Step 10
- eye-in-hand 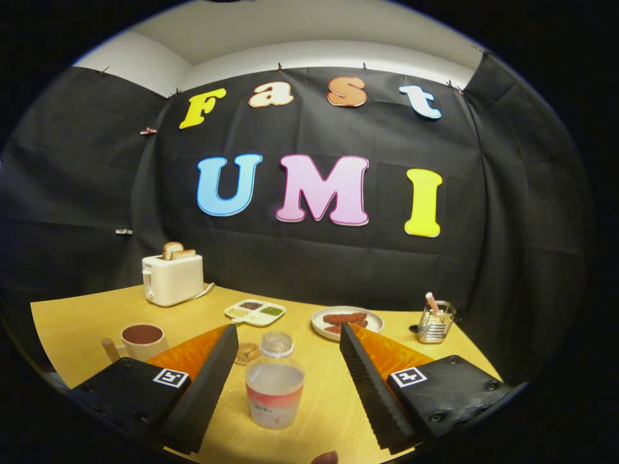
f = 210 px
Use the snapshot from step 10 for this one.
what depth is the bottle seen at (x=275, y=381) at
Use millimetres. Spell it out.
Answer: One hundred forty-seven millimetres
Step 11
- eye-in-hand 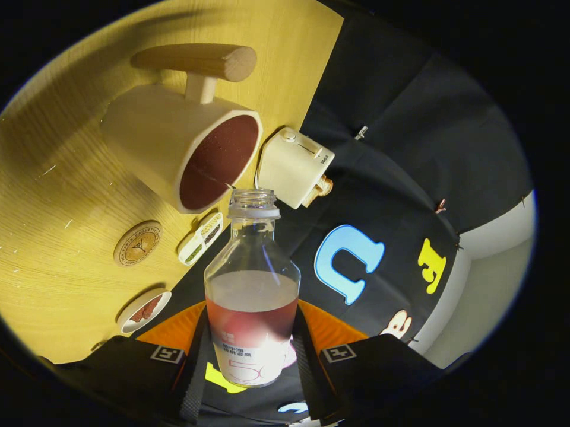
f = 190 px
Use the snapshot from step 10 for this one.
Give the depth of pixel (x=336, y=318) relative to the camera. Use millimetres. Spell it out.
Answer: Five hundred forty-eight millimetres
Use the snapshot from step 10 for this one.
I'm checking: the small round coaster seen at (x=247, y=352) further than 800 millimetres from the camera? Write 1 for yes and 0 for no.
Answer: 0
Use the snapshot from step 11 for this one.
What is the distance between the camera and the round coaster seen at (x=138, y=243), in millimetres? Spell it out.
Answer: Two hundred two millimetres
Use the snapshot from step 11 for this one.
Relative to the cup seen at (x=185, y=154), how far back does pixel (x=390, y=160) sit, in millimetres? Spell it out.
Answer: Eight hundred sixty-one millimetres
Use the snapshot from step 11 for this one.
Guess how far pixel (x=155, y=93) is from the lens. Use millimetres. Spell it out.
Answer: Seventy-six millimetres
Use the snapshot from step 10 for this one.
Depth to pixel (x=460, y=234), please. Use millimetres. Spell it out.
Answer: Seven hundred millimetres
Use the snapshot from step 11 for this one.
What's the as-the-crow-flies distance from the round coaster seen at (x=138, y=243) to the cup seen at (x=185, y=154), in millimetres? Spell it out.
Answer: Two hundred sixteen millimetres
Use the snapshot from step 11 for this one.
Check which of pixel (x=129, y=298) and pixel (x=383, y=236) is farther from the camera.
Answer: Pixel (x=383, y=236)
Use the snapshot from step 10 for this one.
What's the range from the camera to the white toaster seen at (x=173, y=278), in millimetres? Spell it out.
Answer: Five hundred twenty-four millimetres
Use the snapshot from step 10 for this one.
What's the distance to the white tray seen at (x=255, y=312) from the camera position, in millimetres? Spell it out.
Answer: Five hundred forty-six millimetres
